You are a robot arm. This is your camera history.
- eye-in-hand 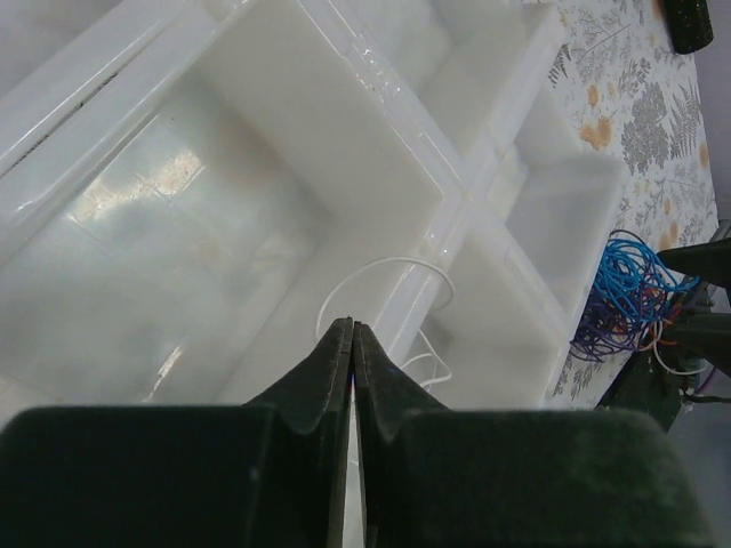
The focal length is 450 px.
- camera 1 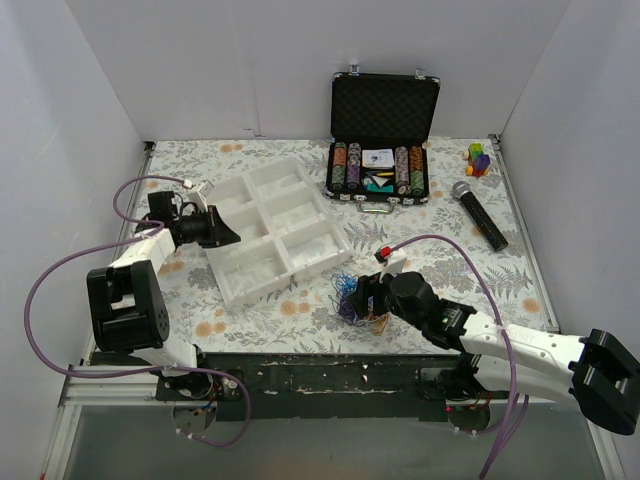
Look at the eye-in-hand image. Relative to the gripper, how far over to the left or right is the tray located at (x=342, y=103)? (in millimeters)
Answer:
left 4
